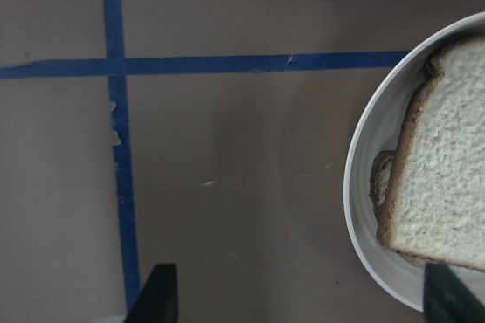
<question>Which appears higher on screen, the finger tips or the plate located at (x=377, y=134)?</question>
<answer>The plate located at (x=377, y=134).</answer>
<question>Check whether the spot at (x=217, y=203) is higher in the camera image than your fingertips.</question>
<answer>Yes.</answer>
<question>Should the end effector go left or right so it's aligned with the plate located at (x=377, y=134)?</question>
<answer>Right.</answer>
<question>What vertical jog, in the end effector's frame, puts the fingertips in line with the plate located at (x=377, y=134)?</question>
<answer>Up: 45 millimeters.</answer>
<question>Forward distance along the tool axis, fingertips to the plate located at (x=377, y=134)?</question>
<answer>88 millimeters.</answer>
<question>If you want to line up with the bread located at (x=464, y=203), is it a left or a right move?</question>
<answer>Right.</answer>
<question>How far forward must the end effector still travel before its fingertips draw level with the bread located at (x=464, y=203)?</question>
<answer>75 millimeters.</answer>
